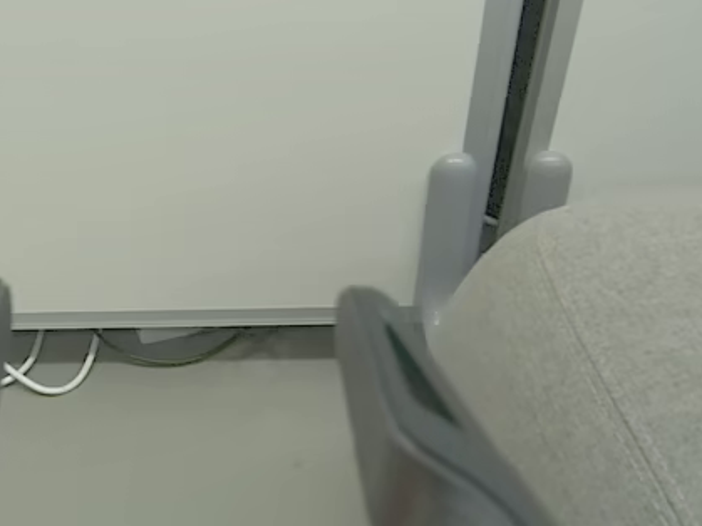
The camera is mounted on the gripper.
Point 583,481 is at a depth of 32.4 centimeters.
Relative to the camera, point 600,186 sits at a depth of 78.3 centimeters.
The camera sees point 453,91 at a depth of 71.0 centimeters.
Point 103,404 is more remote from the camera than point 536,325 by 38.0 centimeters.
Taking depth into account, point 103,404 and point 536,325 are 51.3 centimeters apart.
